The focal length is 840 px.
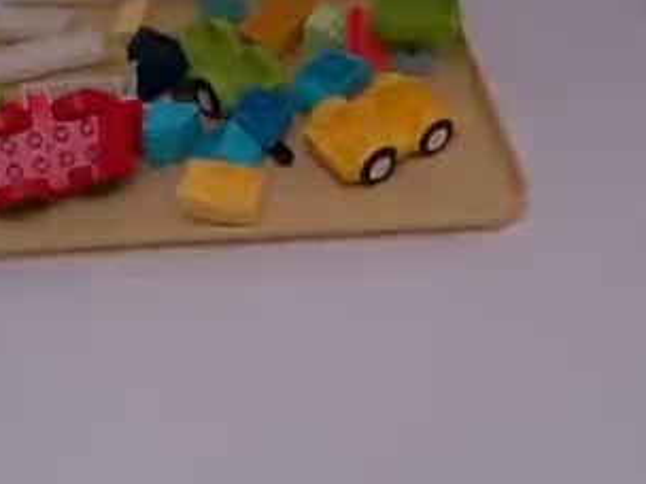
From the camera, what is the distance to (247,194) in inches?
19.48

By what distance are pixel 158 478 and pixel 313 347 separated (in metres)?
0.11

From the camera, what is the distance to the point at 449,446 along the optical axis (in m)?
0.42

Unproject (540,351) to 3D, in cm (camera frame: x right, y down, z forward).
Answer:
(11.5, 5.7, 46.1)

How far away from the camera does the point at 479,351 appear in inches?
18.08

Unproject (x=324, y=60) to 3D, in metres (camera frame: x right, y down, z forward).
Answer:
(0.001, -0.129, 0.584)

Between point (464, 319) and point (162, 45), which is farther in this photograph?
point (162, 45)

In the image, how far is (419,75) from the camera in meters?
0.61

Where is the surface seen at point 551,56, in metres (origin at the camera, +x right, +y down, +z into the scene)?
(0.174, -0.143, 0.640)

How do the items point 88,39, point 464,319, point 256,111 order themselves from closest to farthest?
point 464,319
point 256,111
point 88,39

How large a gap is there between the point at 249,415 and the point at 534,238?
0.677 ft

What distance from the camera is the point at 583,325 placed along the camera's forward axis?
0.47 meters

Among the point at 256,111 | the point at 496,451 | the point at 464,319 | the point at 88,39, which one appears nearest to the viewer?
the point at 496,451

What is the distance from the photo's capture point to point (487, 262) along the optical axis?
19.70 inches

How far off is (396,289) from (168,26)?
0.30 meters

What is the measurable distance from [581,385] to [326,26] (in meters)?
0.31

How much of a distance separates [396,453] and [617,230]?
0.686 feet

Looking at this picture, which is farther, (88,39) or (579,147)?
(88,39)

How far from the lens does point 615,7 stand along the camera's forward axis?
69.0 cm

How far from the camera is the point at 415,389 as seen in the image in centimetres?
44.1

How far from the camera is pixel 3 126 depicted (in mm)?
487

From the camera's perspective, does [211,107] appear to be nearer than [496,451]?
No

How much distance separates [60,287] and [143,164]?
0.345ft
